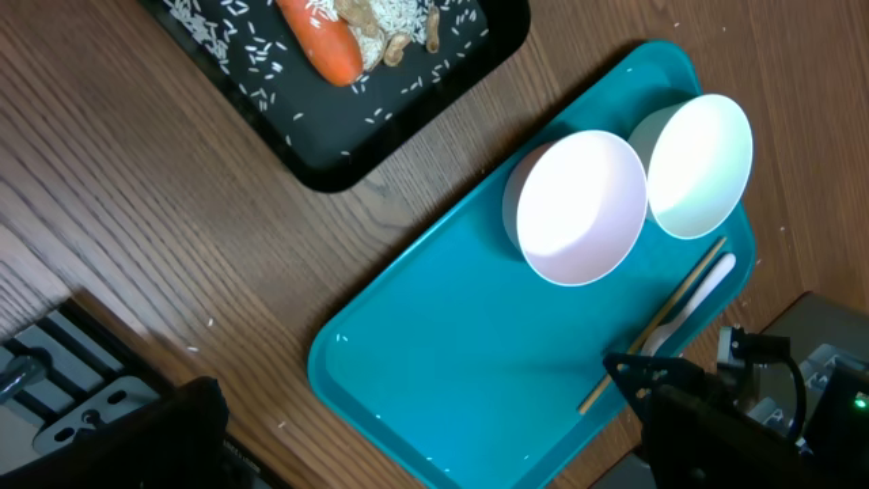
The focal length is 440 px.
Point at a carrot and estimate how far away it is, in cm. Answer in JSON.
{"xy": [330, 46], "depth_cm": 25.8}
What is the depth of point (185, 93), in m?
0.263
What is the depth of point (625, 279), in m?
0.435
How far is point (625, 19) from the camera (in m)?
0.359
